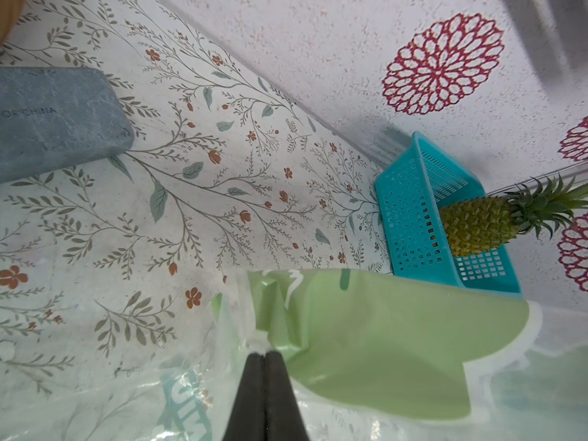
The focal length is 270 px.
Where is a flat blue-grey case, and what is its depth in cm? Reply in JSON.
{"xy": [2, 131], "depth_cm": 17.6}
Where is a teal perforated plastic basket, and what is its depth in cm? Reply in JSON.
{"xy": [412, 222], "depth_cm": 44.6}
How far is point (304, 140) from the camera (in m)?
0.43
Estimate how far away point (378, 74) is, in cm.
44.3
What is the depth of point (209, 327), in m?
0.25
